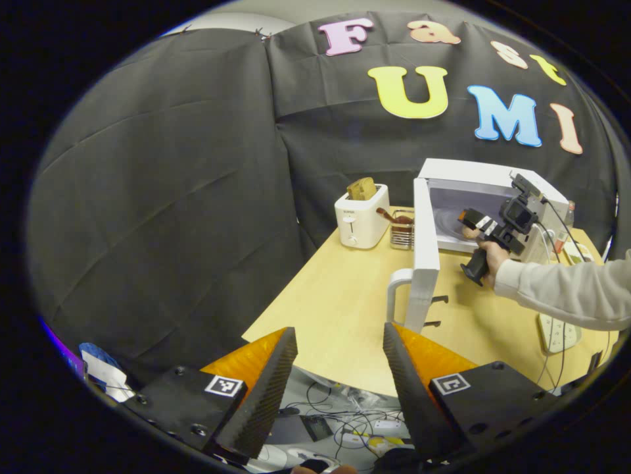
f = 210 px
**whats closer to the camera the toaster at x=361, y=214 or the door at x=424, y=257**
door

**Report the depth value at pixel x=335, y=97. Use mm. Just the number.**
743

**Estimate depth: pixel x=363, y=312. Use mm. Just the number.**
483

